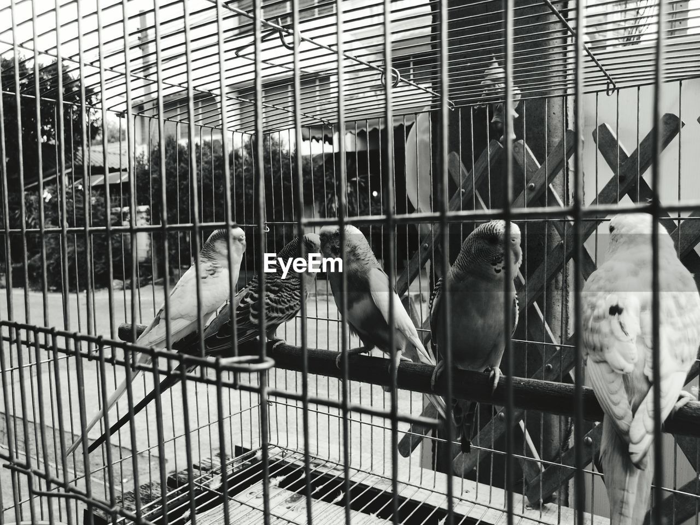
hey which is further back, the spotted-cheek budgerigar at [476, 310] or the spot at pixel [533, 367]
It's the spot at pixel [533, 367].
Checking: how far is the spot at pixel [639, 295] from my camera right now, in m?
It's about 0.32 m away.
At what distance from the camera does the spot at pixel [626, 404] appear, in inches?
12 in or so.
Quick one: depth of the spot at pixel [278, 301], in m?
The spot at pixel [278, 301] sits about 0.51 m away.
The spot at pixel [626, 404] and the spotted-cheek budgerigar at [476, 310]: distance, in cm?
Around 12 cm, point to point.
